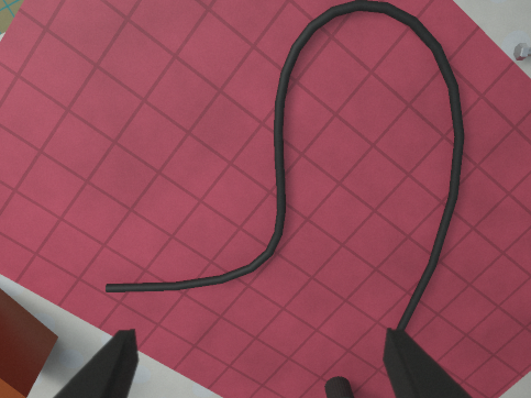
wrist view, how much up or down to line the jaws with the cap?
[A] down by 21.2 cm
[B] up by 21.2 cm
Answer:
A
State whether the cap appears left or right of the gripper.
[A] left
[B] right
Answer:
B
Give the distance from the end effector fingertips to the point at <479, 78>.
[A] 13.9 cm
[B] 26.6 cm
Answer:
B
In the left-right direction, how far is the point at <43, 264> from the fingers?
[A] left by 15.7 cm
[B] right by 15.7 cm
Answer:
A
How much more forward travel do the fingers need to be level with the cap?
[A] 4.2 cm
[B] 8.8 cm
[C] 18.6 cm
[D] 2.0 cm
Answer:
C
